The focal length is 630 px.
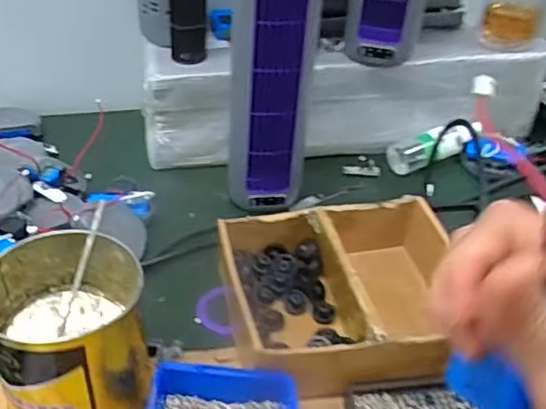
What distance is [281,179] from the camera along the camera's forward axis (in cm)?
69.8

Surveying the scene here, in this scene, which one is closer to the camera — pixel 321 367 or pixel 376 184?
pixel 321 367

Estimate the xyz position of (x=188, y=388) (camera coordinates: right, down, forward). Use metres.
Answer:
(-0.067, 0.145, 0.493)

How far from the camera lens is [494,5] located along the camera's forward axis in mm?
821

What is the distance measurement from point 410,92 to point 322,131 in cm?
11.9

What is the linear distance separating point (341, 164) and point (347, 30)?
0.165 metres

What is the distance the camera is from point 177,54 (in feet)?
2.425

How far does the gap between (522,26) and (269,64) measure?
1.221ft

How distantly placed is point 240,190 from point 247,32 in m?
0.185

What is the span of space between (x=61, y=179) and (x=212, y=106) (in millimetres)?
195

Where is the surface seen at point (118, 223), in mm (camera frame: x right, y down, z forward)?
(-160, 20, 638)

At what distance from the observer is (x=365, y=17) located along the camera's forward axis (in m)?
0.728

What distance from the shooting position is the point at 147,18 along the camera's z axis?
769mm

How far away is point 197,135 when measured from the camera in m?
0.759

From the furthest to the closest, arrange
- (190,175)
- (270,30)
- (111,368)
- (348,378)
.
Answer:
(190,175)
(270,30)
(348,378)
(111,368)

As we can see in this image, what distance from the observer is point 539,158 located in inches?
32.62

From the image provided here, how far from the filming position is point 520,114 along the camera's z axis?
861 mm

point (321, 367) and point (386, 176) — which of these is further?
point (386, 176)

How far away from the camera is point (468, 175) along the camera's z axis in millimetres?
798

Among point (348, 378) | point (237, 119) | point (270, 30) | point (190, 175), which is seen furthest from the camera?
point (190, 175)

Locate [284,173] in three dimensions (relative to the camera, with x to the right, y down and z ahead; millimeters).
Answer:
(12, -34, 695)

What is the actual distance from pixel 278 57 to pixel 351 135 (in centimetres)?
24.3
